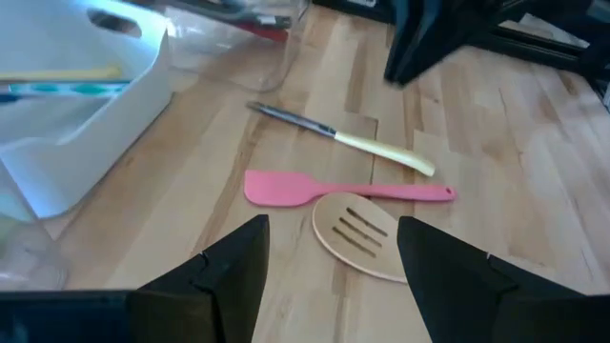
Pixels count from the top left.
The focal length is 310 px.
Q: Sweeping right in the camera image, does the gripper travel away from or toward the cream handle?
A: toward
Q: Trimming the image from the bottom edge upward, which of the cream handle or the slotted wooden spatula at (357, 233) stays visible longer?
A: the cream handle
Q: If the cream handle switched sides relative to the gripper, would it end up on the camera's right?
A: no
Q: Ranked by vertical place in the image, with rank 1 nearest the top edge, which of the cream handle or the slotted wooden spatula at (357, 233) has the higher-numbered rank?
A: the slotted wooden spatula
